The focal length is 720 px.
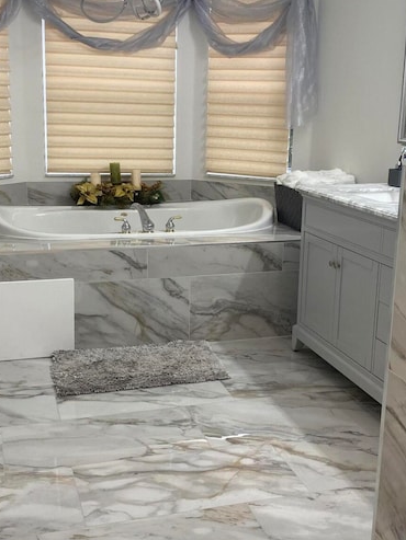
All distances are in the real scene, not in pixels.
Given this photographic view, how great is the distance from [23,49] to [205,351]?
7.43 ft

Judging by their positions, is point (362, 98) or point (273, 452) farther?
point (362, 98)

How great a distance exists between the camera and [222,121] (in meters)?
4.71

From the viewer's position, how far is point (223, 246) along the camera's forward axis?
12.5 feet

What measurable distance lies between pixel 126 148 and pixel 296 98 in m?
1.17

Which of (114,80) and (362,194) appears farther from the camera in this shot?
(114,80)

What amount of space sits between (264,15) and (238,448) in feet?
9.19

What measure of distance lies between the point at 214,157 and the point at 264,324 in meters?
1.38

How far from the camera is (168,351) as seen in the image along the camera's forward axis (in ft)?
11.9

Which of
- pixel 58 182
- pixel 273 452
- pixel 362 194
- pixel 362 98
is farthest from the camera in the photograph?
pixel 58 182

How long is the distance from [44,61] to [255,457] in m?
2.96

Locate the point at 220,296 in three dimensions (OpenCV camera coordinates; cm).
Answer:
(9, 14, 383)

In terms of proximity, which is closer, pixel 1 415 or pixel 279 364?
pixel 1 415

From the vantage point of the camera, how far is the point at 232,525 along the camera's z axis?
227 centimetres

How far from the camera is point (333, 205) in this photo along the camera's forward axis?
10.7 feet

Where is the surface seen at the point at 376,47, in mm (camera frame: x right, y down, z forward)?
(916, -1173, 3765)

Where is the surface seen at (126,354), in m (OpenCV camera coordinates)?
(-0.38, 0.42, 3.57)

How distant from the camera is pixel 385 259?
112 inches

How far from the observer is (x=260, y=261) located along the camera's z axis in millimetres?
3861

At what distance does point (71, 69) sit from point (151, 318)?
1.82 m

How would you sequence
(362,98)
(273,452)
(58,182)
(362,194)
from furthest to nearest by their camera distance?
(58,182) → (362,98) → (362,194) → (273,452)

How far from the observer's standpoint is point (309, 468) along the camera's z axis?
263 cm

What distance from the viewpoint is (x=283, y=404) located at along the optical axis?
10.3 feet
